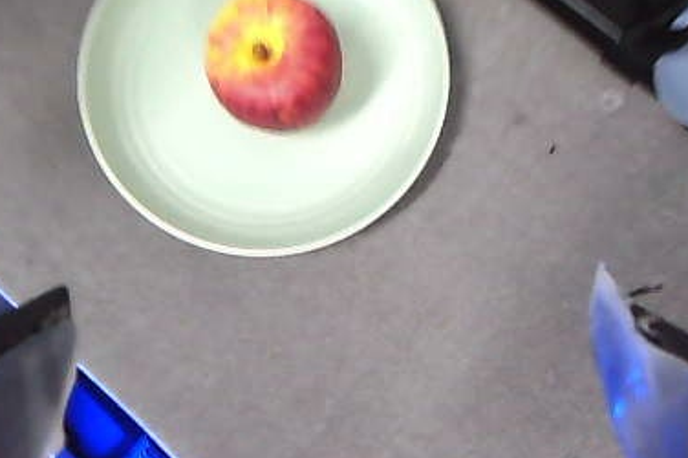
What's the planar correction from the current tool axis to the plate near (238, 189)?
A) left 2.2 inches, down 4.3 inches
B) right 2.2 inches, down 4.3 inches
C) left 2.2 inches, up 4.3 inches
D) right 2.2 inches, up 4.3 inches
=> A) left 2.2 inches, down 4.3 inches
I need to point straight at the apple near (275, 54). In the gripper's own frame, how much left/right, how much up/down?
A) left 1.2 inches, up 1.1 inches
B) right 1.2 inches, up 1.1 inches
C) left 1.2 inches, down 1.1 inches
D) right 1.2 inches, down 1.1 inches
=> C) left 1.2 inches, down 1.1 inches
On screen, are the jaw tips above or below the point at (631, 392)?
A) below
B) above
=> B) above
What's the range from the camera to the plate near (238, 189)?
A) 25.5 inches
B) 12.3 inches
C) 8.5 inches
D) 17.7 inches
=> D) 17.7 inches
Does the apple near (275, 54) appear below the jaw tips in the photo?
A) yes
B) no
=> B) no
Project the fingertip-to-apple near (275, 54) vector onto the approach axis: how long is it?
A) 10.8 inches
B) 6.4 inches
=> A) 10.8 inches
